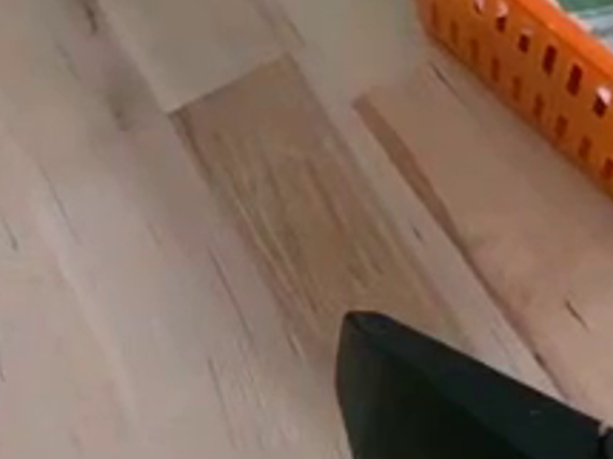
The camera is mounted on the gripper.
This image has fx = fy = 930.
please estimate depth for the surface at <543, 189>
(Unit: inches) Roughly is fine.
Approx. 10 in.
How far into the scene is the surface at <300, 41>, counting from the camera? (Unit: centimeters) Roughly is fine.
Approx. 26 cm.
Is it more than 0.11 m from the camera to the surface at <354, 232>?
Yes.
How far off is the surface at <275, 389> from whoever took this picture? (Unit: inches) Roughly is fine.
Approx. 9 in.
